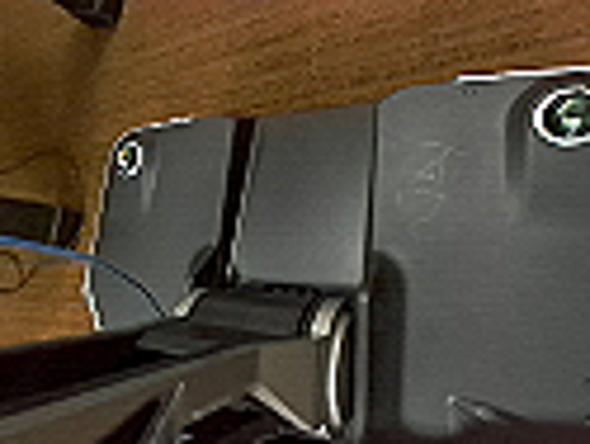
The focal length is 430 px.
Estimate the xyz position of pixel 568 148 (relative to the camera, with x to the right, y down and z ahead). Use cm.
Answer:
(24.8, -6.7, 40.7)

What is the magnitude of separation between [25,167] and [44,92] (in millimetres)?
217

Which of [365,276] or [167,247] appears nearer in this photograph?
[365,276]

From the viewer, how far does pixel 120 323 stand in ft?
1.882

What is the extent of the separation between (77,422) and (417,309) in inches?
13.12

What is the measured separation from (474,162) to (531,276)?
11.9cm

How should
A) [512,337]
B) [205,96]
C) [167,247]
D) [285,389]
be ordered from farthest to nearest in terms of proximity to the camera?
[205,96], [167,247], [512,337], [285,389]

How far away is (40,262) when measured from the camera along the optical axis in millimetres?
1067

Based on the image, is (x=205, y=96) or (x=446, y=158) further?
(x=205, y=96)

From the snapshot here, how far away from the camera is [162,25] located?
0.985 meters

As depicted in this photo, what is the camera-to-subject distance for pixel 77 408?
0.161 m

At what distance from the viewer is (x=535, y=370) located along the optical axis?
385mm

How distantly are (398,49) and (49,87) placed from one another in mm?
929

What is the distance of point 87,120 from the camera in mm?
1039

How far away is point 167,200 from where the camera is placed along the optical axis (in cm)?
58.8

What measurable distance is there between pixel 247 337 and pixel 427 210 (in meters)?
0.227

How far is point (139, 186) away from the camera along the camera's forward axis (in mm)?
616

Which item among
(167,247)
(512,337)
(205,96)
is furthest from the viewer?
(205,96)

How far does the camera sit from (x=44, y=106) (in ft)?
3.702

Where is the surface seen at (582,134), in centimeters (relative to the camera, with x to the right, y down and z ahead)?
(25.6, -7.8, 40.0)

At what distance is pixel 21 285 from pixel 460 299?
110.5cm

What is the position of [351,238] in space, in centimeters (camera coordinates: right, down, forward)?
(6.5, 1.9, 50.2)

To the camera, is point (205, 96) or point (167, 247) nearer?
point (167, 247)
